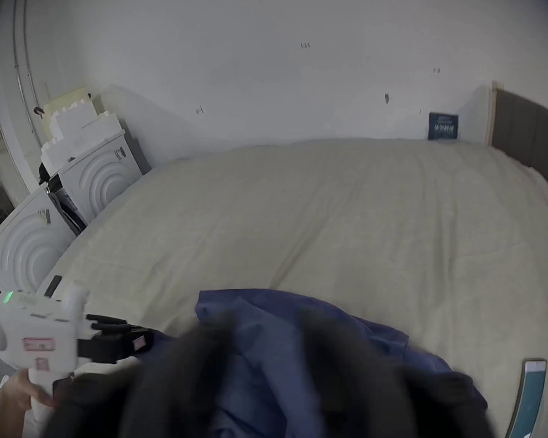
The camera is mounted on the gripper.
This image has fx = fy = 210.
Seen from the camera, which is farther off, point (x=302, y=176) or point (x=208, y=119)?
A: point (x=302, y=176)
B: point (x=208, y=119)
Answer: B
Point (x=418, y=285) — depth?
A: 0.178 m
B: 0.117 m
C: 0.269 m
Answer: C
From where this photo was taken, how far away is point (x=148, y=95)?
A: 1.012 m
B: 1.887 m
Answer: A
Which one's further back, point (x=399, y=312) or point (x=373, y=153)?
A: point (x=399, y=312)
B: point (x=373, y=153)
Answer: B
